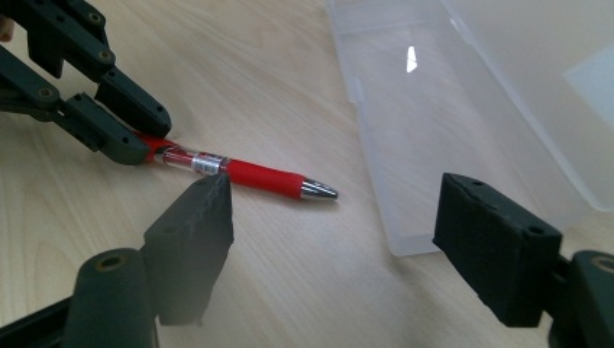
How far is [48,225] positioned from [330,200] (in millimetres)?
139

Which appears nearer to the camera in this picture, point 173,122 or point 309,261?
point 309,261

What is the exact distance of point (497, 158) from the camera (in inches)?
5.96

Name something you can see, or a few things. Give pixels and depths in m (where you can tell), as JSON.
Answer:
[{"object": "red pen", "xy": [249, 174], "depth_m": 0.149}, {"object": "open clear plastic case", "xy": [451, 122]}]

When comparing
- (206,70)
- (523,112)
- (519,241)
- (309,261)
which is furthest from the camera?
(206,70)

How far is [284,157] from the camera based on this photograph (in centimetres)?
16.5

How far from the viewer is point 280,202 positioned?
0.149 m

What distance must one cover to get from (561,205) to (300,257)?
115mm

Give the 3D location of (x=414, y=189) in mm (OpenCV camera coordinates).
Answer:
(51, 7, 146)

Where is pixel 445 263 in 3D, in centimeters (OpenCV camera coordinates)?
(5.6, 3.5, 12.5)

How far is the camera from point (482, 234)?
0.076 meters

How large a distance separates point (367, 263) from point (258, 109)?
4.33 inches

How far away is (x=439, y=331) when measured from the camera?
0.366ft

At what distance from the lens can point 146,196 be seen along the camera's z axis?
0.159 meters

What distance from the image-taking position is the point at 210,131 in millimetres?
182

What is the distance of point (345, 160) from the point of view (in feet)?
0.524

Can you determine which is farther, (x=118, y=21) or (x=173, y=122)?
(x=118, y=21)

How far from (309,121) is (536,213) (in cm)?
11.7
